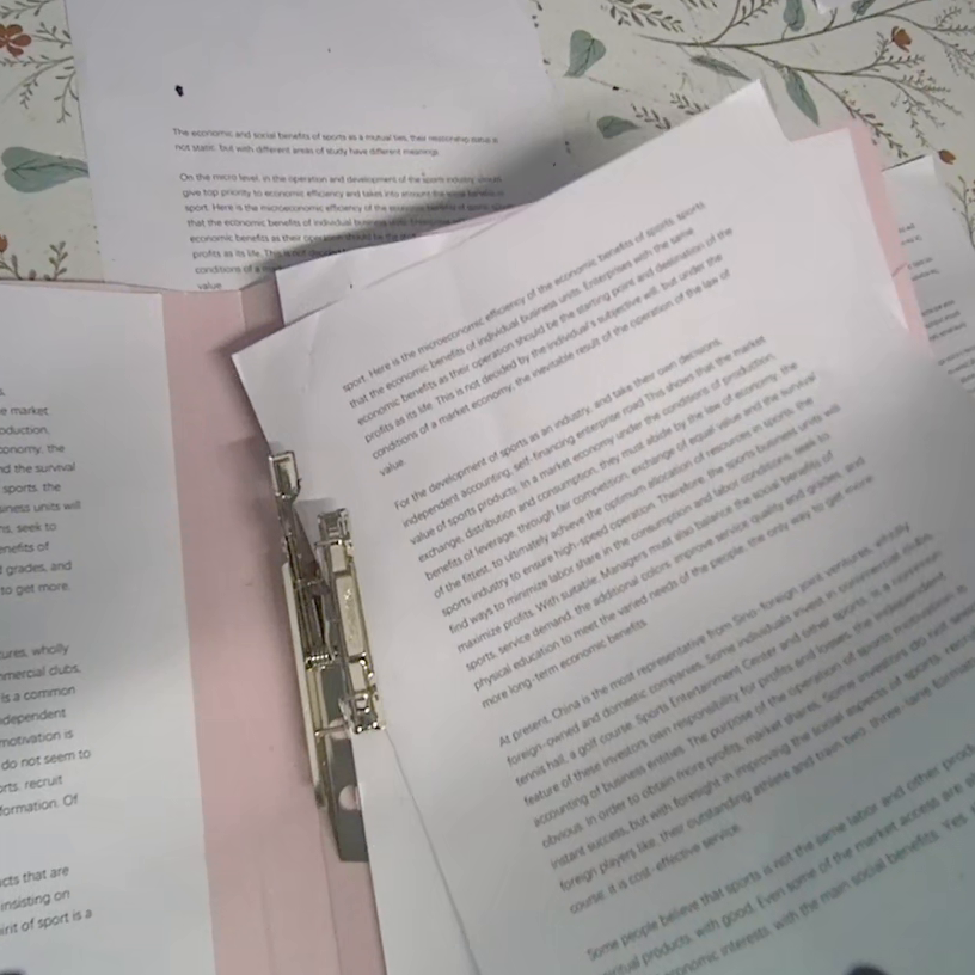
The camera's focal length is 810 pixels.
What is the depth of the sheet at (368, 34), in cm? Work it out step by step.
Physical size ≈ 20.8 cm
Opposite edges: (79, 71), (527, 14)
Size in the image = √((527 − 79)² + (71 − 14)²) = 452 px
Distance = focal length × physical size / size in the image = 810 × 20.8 / 452 = 37.3 cm
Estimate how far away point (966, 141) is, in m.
0.466
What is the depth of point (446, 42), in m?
0.371
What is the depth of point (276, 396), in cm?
29.9
